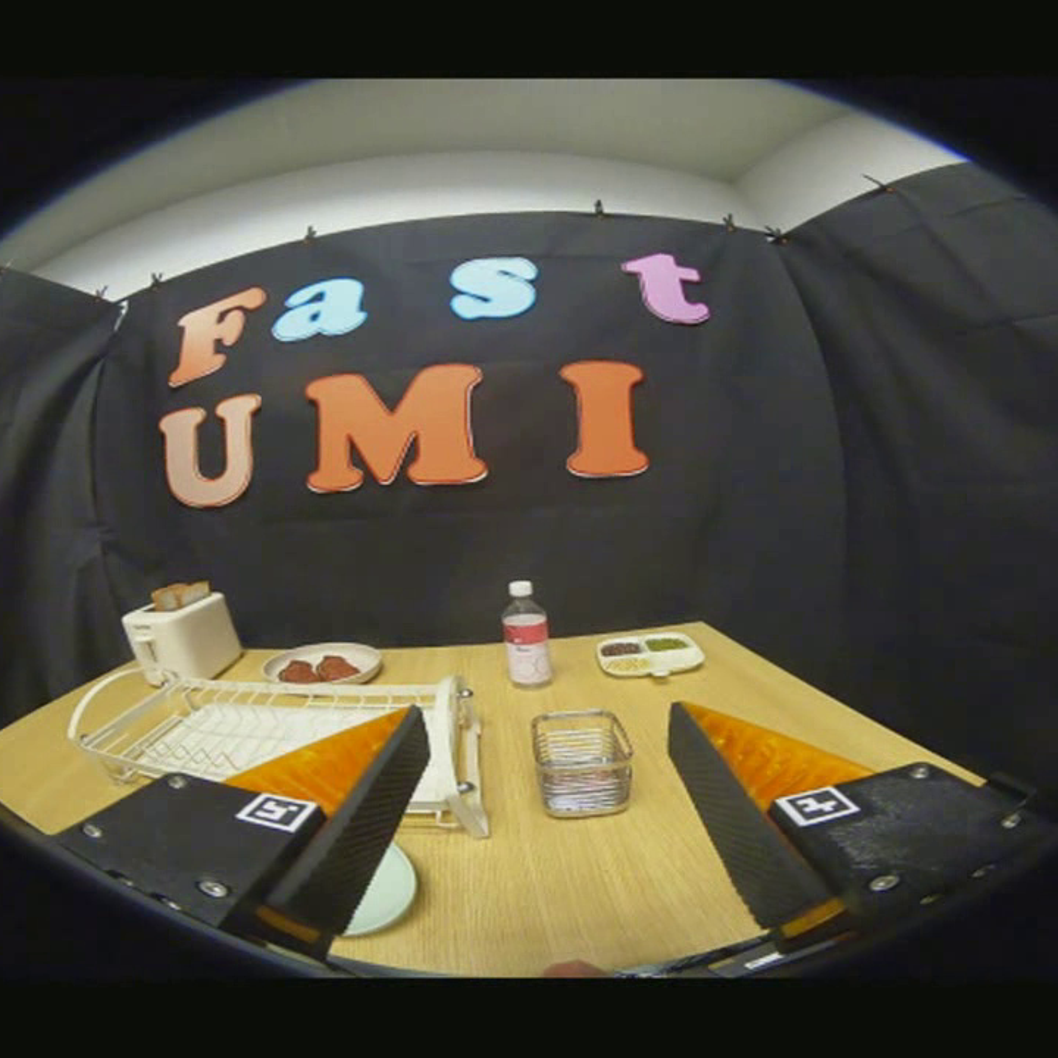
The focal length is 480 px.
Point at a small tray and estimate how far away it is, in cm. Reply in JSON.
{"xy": [667, 651], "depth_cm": 70.6}
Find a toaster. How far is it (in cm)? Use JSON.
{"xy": [184, 641], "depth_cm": 58.1}
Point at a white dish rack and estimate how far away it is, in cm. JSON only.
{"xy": [209, 725], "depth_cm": 47.1}
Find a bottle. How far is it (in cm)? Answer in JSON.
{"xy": [523, 619], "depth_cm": 62.5}
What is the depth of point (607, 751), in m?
0.389
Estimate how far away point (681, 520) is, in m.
0.909
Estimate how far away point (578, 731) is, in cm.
40.8
